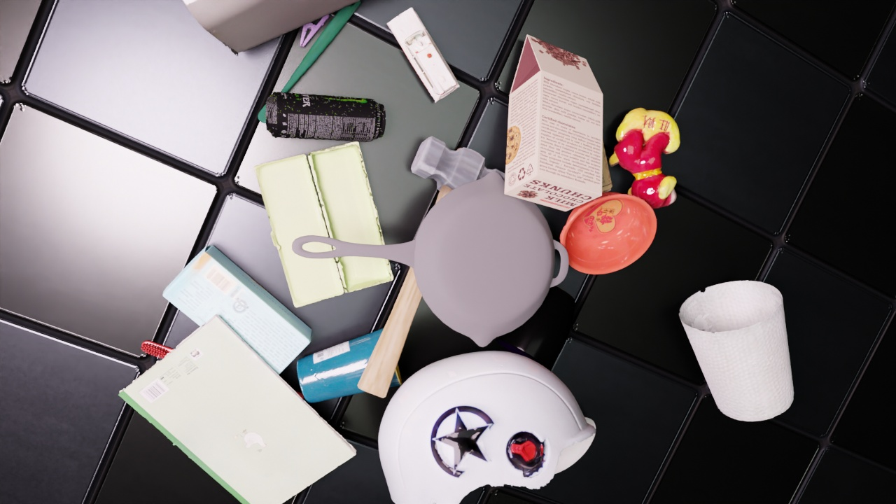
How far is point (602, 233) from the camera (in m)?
0.839
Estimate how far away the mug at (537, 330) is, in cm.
86.7
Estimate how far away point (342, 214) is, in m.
0.800
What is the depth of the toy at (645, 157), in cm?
86.5
